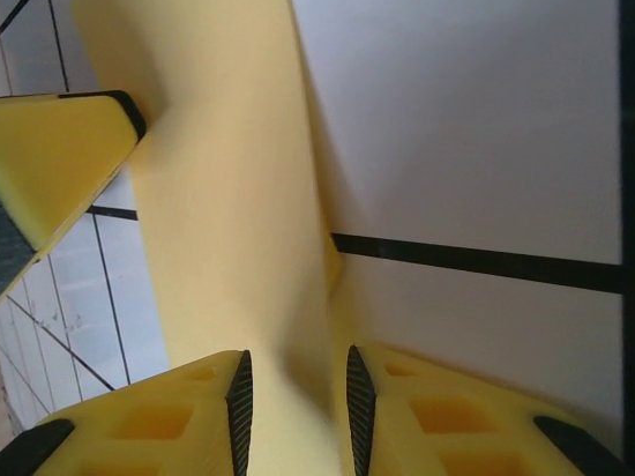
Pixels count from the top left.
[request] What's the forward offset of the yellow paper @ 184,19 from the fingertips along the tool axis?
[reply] 6.1 cm
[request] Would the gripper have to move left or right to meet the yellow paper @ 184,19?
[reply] left
